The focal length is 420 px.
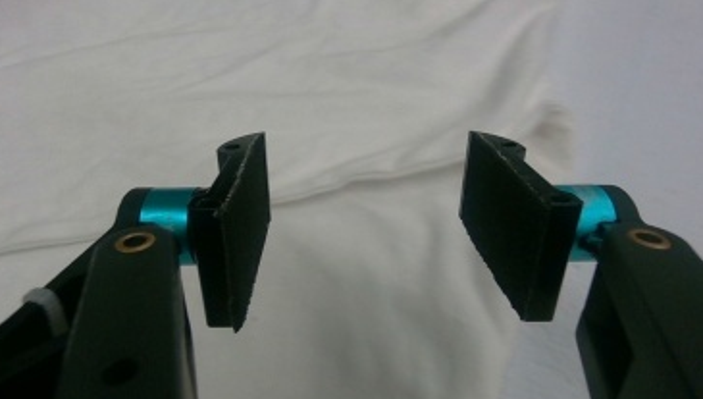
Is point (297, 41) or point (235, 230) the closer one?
point (235, 230)

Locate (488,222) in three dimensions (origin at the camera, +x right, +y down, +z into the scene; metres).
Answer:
(0.030, 0.005, 0.094)

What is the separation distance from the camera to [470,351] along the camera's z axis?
0.128m

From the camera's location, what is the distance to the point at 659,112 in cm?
19.4

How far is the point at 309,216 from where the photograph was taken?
0.523ft

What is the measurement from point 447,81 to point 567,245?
0.141 meters

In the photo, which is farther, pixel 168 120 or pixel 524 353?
pixel 168 120

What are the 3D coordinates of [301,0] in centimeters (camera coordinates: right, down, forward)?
(-3.2, -12.7, 26.2)

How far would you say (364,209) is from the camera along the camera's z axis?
0.160m

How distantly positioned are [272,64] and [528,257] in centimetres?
17.9

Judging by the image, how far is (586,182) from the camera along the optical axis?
0.555 feet

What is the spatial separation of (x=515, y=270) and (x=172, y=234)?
0.217ft

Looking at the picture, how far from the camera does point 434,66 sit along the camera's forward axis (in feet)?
0.690

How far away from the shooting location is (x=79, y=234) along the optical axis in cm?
15.9

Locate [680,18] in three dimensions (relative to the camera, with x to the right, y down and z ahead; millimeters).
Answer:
(185, -102, 240)

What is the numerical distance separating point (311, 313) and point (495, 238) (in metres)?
0.070

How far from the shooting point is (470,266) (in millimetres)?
144

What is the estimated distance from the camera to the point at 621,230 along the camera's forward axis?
0.076m

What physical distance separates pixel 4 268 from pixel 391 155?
0.508 feet

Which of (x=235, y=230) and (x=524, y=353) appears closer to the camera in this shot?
(x=235, y=230)

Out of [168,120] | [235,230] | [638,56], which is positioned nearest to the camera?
[235,230]

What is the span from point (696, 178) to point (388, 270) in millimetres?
131

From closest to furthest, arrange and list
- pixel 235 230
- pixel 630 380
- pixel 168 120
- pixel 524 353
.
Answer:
pixel 630 380 < pixel 235 230 < pixel 524 353 < pixel 168 120
